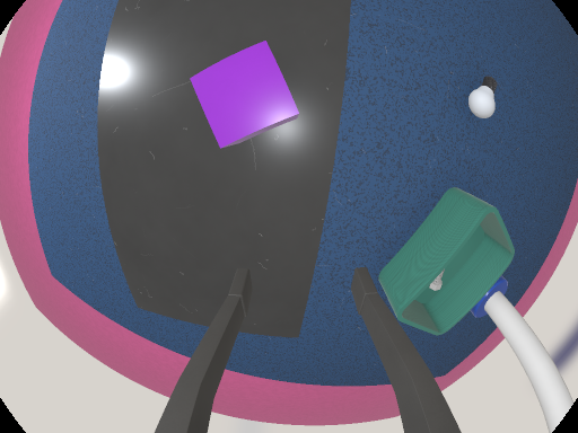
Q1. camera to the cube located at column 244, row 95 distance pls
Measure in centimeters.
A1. 10.8 centimeters

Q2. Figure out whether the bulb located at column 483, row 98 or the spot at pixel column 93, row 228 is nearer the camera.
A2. The bulb located at column 483, row 98

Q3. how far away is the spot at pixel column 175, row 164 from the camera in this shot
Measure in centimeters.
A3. 17.5 centimeters

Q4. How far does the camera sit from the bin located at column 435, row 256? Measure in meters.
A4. 0.160 meters

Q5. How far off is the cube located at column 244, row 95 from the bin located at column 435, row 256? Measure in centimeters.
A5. 20.0 centimeters

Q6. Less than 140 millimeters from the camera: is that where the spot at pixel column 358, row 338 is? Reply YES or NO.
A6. NO

